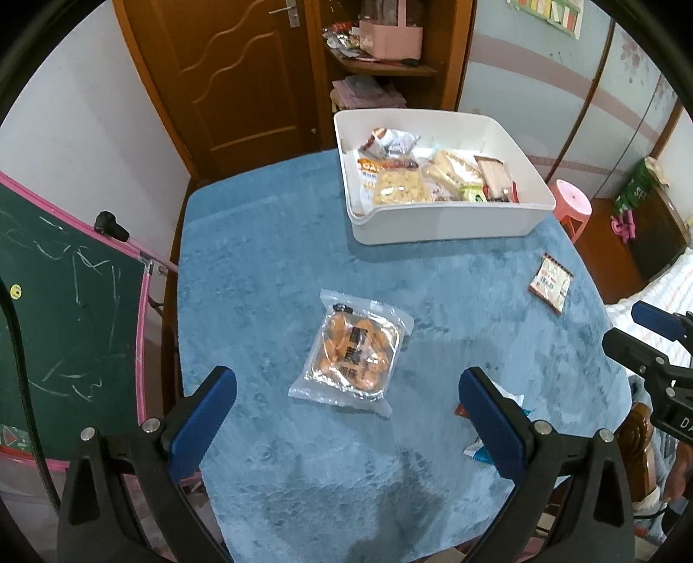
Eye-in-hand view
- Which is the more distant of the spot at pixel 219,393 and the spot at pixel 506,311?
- the spot at pixel 506,311
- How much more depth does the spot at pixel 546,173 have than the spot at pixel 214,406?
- approximately 91 cm
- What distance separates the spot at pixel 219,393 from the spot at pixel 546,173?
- approximately 159 cm
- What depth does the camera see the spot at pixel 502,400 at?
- approximately 8 cm
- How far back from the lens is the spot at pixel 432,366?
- approximately 28 cm
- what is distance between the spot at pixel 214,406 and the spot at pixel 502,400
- approximately 10 cm
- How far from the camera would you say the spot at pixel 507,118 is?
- approximately 72 cm
